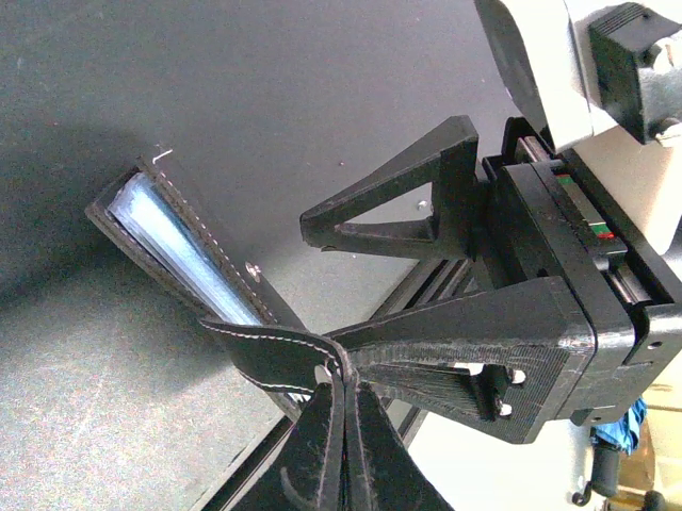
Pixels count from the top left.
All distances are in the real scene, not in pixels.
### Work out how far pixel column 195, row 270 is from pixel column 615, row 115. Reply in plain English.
Straight-line distance, pixel column 195, row 270 to pixel column 615, row 115: 11.8 cm.

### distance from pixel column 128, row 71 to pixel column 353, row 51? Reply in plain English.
A straight line from pixel column 128, row 71 to pixel column 353, row 51 would be 16.8 cm long.

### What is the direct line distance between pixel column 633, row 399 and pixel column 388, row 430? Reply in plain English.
From pixel column 633, row 399 to pixel column 388, row 430 it is 9.8 cm.

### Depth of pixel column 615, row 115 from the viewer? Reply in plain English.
The depth of pixel column 615, row 115 is 9.5 cm.

